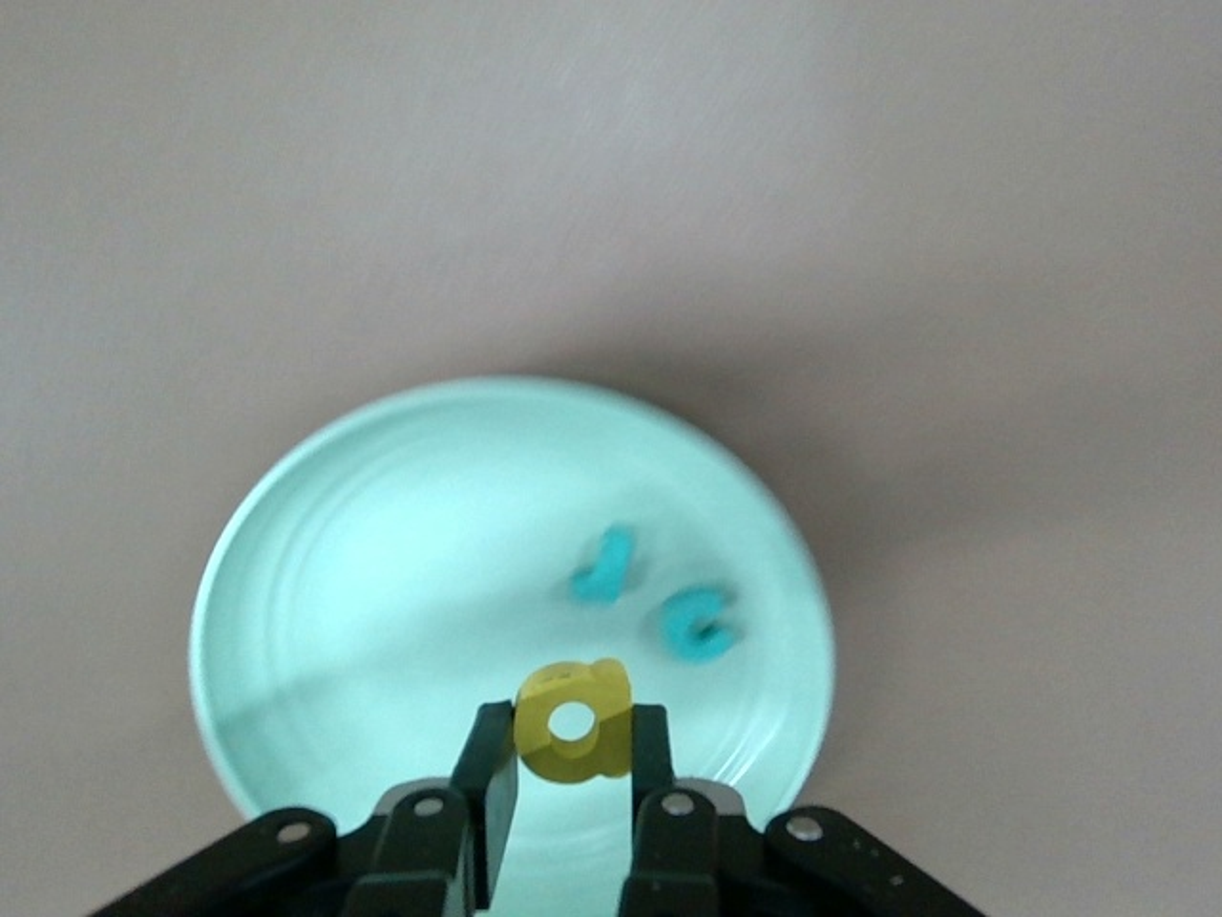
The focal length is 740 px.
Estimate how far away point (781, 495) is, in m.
0.242
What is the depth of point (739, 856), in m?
0.111
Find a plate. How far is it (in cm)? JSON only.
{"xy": [384, 591], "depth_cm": 24.3}
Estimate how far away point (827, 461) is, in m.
0.239
